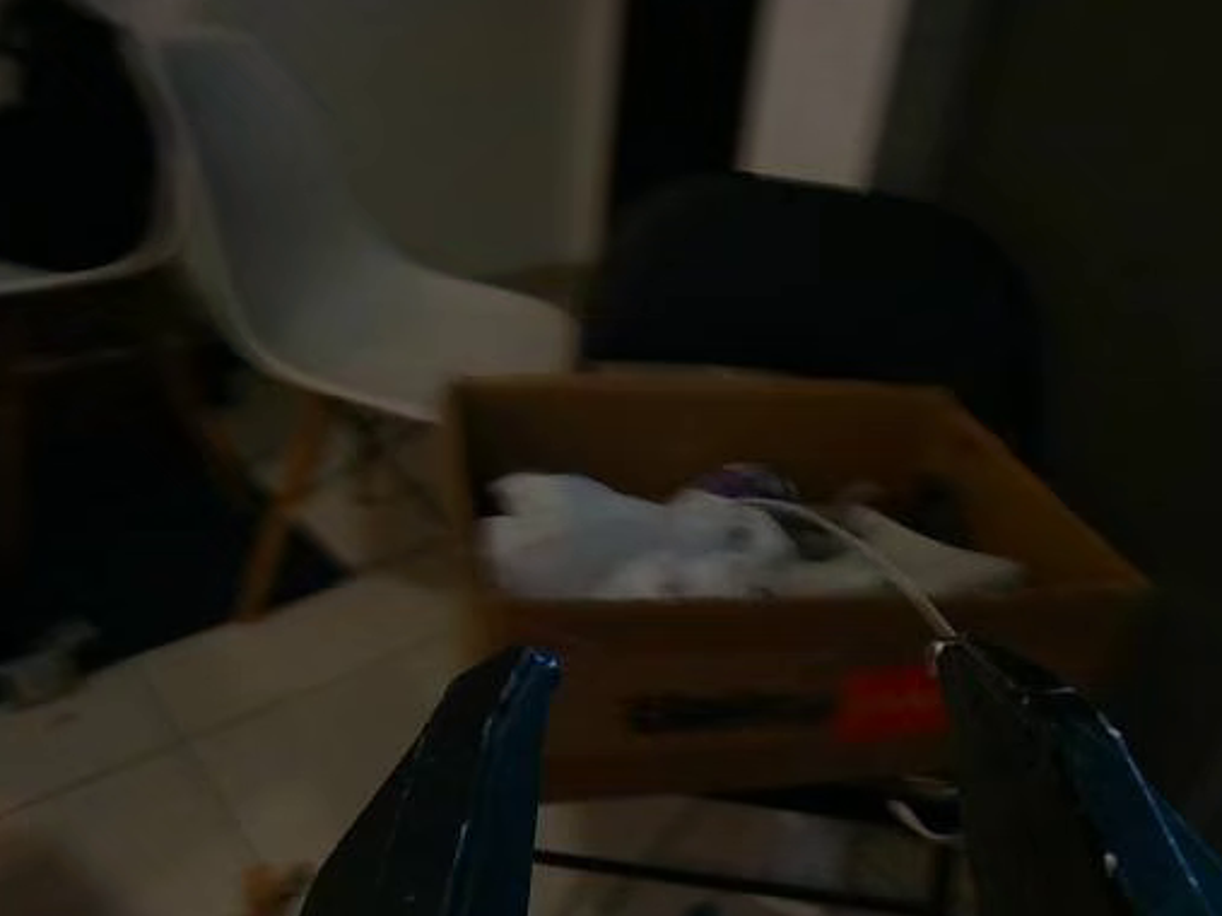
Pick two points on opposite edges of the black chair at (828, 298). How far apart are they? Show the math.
Physical size: about 41.8 cm
Edge pixels: (606, 247), (1040, 348)
Apparent size = sqrt((1040 - 606)^2 + (348 - 247)^2) = 446 px
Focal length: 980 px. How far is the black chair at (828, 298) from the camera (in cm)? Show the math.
Depth = focal length * physical size / apparent size = 980 * 41.8 / 446 = 91.8 cm
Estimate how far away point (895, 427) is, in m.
0.840
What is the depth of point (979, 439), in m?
0.787
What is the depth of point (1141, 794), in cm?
7.7
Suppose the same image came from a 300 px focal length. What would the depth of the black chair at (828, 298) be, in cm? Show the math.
Depth = focal length * physical size / apparent size = 300 * 41.8 / 446 = 28.1 cm
